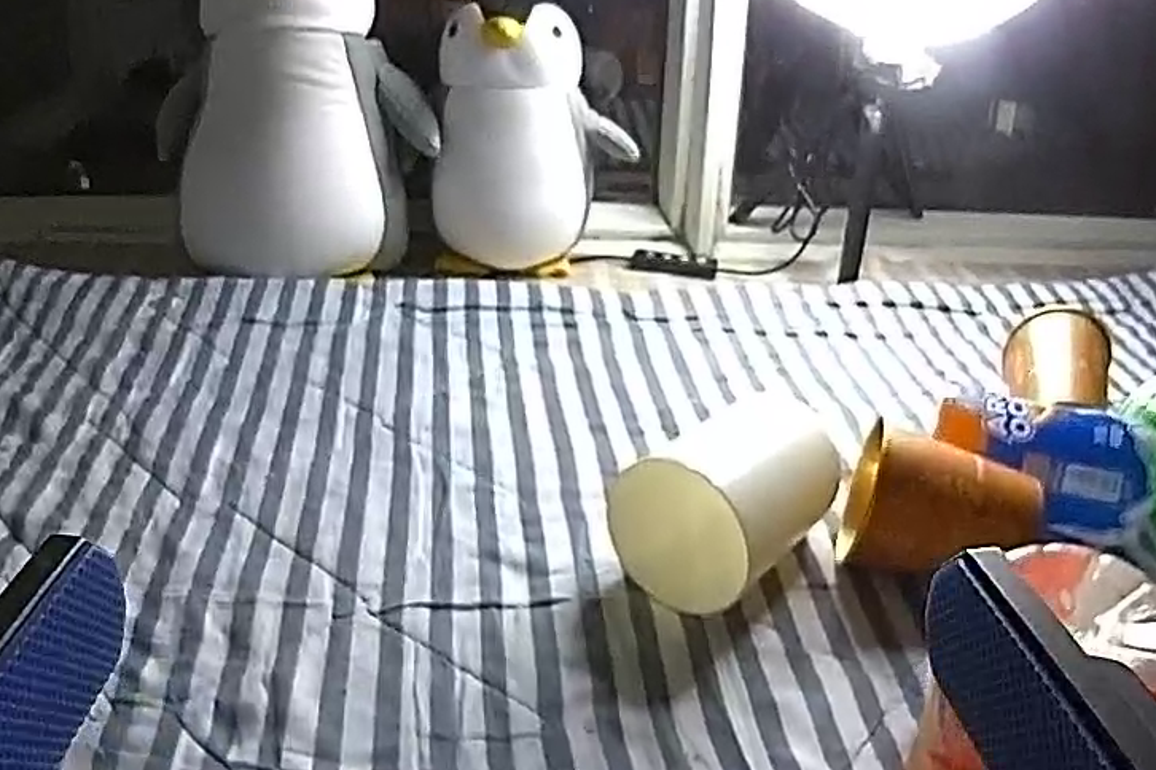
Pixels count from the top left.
If the brown paper cup located at (916, 503) were knocked straight sideways toward the closer of the photo's left and right edges, which edge would it head for, left or right?
right
A point further along the ray from the white cup located at (722, 503) past the brown paper cup located at (916, 503) lies on which side of the brown paper cup located at (916, 503), right or left?
right
